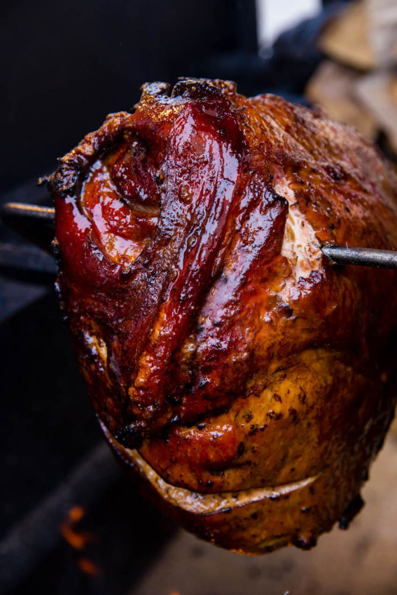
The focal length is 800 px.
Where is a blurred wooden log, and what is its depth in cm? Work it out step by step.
Location: (340, 96)
Opposite edges: (316, 69), (375, 137)
Size in pixels = √((375 − 316)² + (137 − 69)²) = 90 px
Actual size ≈ 12.0 cm
Distance from the camera = focal length × actual size ÷ size in pixels = 800 × 12.0 ÷ 90 = 106.7 cm
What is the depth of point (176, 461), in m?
0.539
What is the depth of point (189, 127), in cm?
52.4
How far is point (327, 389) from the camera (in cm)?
54.7
